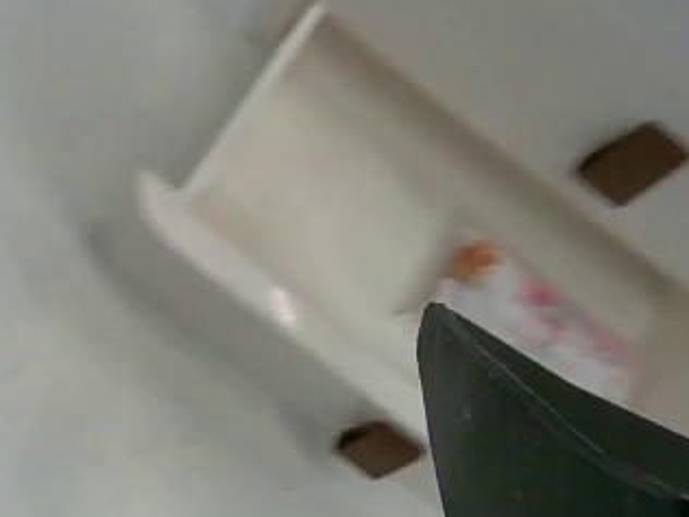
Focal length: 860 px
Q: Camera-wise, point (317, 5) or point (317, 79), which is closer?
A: point (317, 5)
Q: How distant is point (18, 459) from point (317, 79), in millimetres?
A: 215
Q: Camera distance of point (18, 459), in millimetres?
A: 314
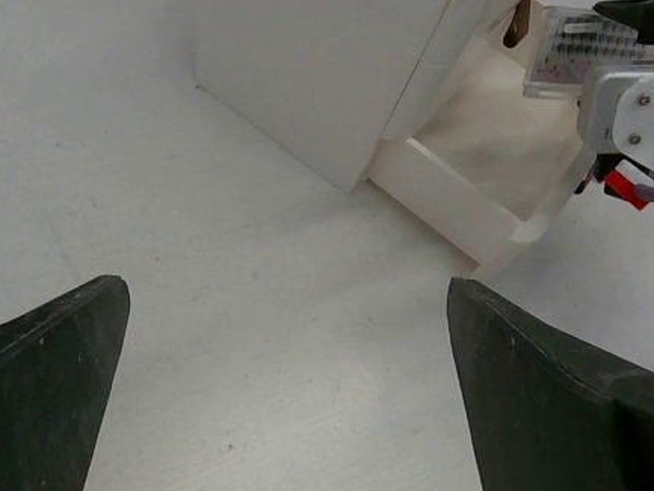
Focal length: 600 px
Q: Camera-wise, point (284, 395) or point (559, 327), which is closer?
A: point (284, 395)
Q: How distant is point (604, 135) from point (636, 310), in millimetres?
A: 249
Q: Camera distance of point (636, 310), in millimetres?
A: 494
